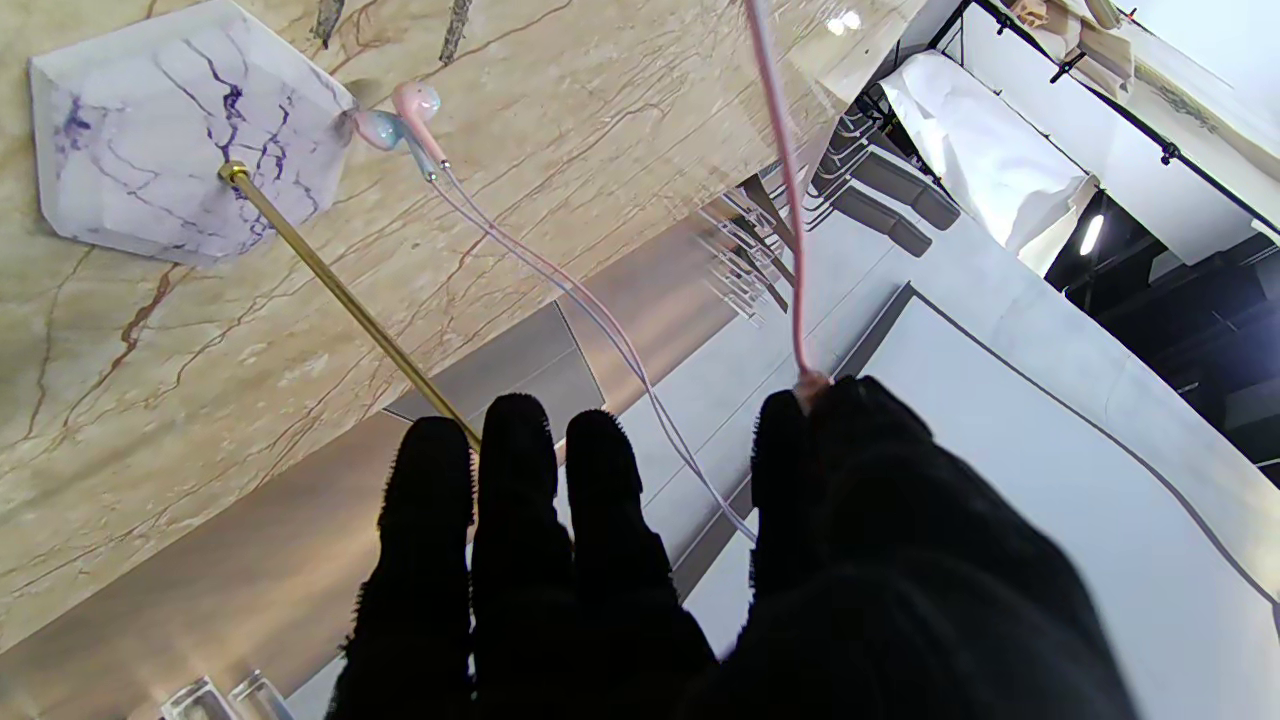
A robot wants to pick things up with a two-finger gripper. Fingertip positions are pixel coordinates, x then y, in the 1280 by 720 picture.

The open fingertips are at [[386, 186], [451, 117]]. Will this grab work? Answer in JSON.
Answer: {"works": true}

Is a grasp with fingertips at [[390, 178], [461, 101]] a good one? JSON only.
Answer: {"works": true}

